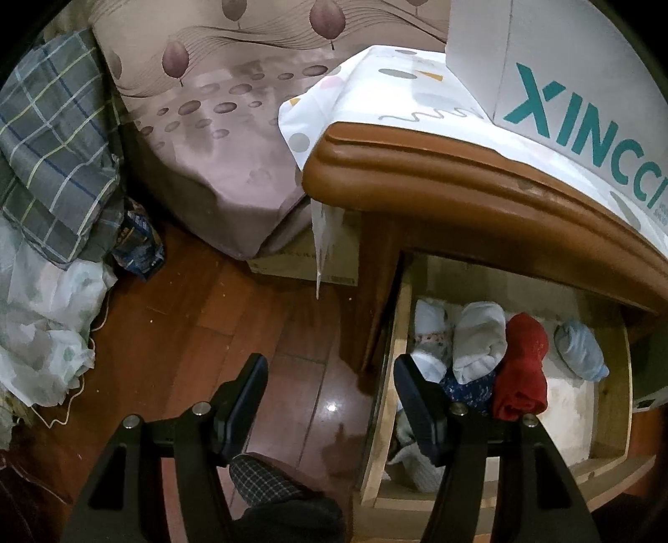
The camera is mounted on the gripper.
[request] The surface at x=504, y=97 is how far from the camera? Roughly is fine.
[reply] Maybe 86 millimeters.
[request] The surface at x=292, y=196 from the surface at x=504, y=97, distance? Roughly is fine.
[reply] Straight line: 377 millimeters.
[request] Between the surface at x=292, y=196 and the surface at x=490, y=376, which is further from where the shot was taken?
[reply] That would be the surface at x=292, y=196.
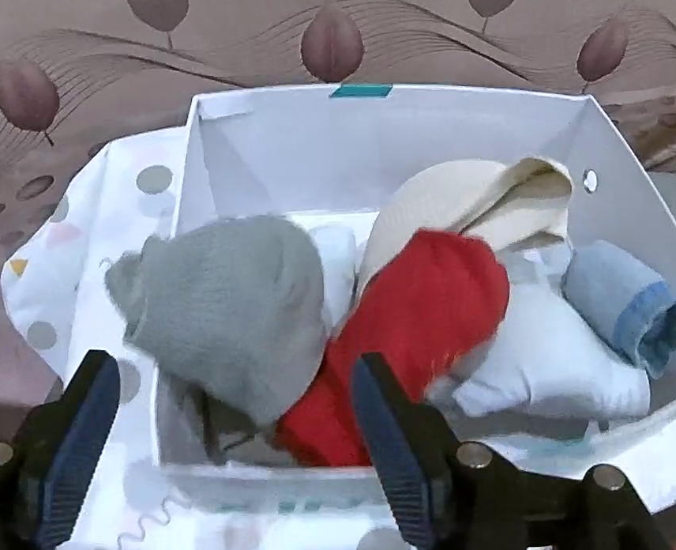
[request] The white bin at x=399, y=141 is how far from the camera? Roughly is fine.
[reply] Maybe 331 millimeters.
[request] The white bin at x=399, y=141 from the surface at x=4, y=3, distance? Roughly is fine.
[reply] Straight line: 341 millimeters.
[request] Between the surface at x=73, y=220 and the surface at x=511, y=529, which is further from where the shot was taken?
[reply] That would be the surface at x=73, y=220.
